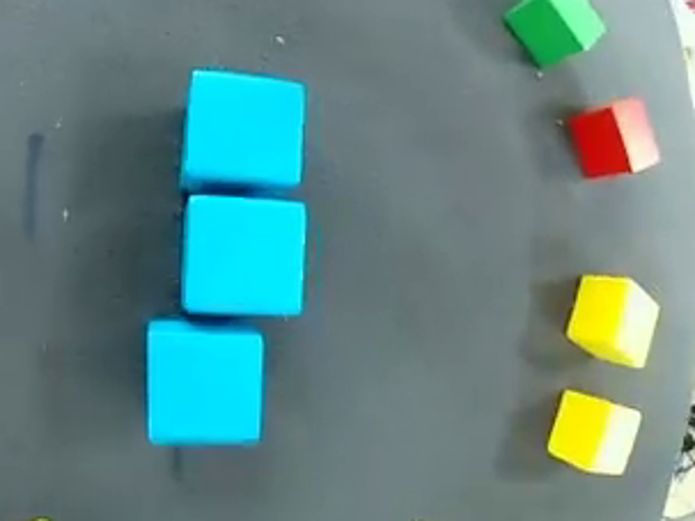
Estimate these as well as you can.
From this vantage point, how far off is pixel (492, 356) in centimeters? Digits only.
18.9
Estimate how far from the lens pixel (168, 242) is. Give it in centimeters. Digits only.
14.2
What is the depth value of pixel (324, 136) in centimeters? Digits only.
16.3
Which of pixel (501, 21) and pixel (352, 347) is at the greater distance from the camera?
pixel (501, 21)
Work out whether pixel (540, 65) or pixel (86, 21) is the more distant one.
pixel (540, 65)
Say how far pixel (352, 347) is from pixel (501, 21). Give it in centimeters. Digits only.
16.4
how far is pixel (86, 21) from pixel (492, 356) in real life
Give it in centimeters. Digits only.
19.5
